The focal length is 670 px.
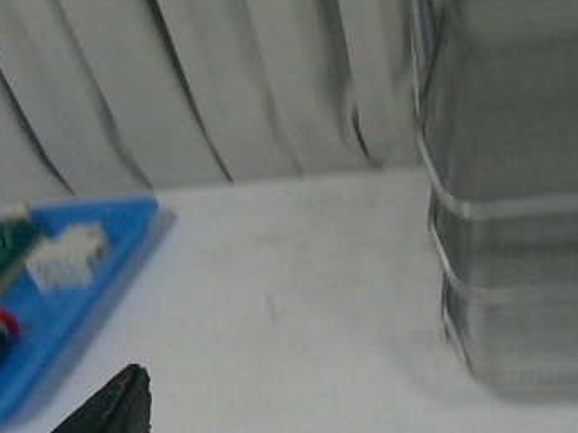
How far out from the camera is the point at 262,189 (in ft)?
2.569

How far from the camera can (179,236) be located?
742 mm

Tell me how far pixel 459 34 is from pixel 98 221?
447 mm

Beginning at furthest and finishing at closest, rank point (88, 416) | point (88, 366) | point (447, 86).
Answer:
point (88, 366)
point (447, 86)
point (88, 416)

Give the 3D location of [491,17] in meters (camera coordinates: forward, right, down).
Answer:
(0.634, 0.195, -0.192)

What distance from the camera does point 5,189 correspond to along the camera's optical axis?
89.1 centimetres

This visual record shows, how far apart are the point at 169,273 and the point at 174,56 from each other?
0.741ft

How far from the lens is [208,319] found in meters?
0.613

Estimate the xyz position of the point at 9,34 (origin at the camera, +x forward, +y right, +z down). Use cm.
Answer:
(73.1, -29.4, -19.3)

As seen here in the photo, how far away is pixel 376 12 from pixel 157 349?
14.11 inches

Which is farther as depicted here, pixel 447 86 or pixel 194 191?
pixel 194 191

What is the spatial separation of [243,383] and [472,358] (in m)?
0.180

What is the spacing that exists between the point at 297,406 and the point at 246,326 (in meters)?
0.110

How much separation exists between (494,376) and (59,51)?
0.546 metres

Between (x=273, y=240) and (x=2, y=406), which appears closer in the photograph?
(x=2, y=406)

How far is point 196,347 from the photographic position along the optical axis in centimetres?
58.4

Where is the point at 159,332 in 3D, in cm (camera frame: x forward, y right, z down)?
(61.5, -11.6, 10.5)

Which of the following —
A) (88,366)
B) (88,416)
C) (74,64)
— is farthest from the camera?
(74,64)

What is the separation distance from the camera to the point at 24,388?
0.566 m

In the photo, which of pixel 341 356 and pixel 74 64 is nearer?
pixel 341 356

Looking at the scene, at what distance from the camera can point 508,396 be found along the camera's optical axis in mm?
454

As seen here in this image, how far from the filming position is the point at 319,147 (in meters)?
0.726

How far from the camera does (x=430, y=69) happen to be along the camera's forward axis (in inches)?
18.58
